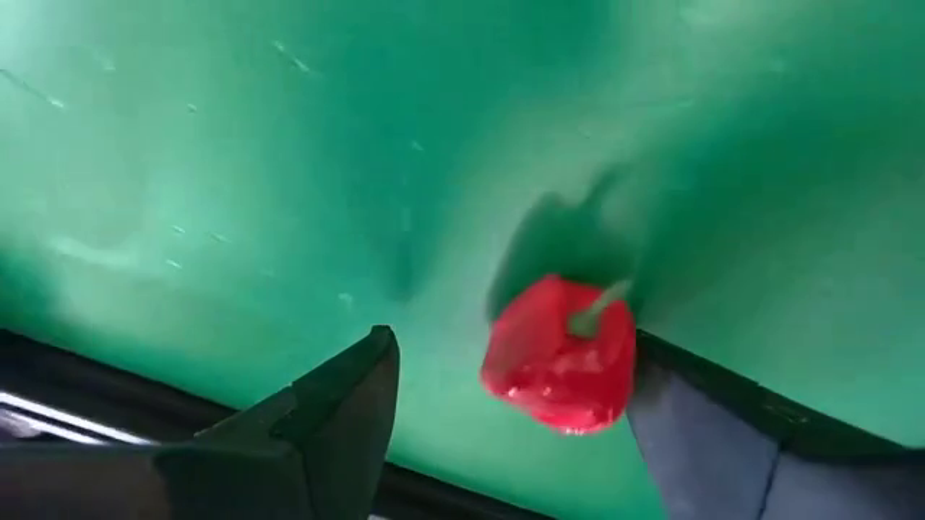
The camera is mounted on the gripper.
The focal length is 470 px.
[request] How far do the fingertips need to slide left or right to match up with the small red pepper located at x=562, y=358? In mm, please.
[reply] 9 mm to the right
[request] Range to the small red pepper located at x=562, y=358? In mm, please.
[reply] 91 mm
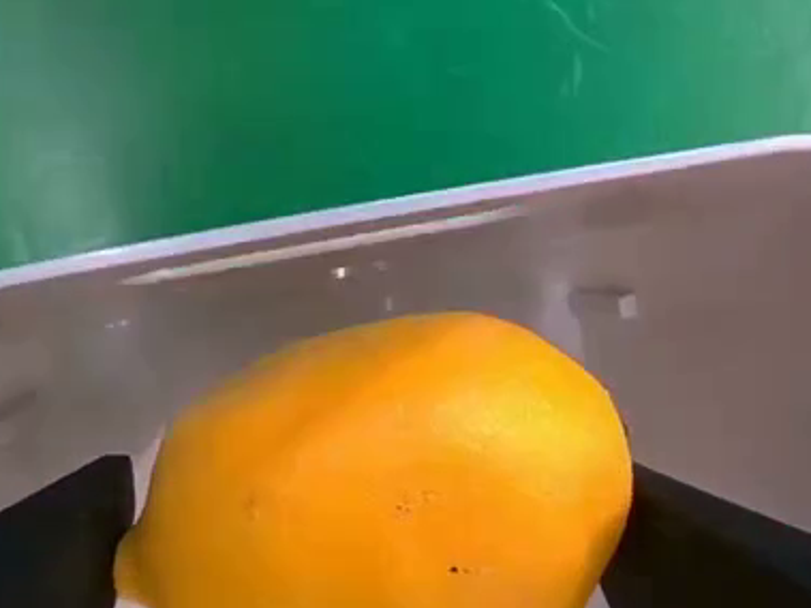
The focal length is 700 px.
[request] How far do the fingertips need to slide left or right to match up with the pale basket located at x=332, y=272? In mm, please.
[reply] 6 mm to the left
[request] Range to the orange-yellow lemon located at x=388, y=519? In mm, please.
[reply] 81 mm
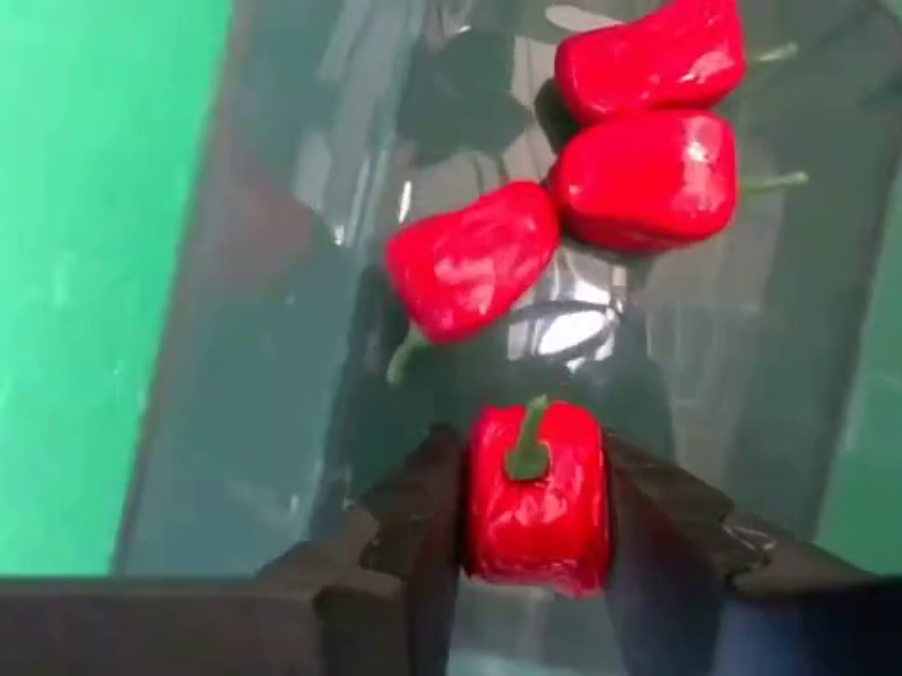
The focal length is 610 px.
[request] Range to the red pepper? In mm, please.
[reply] 88 mm
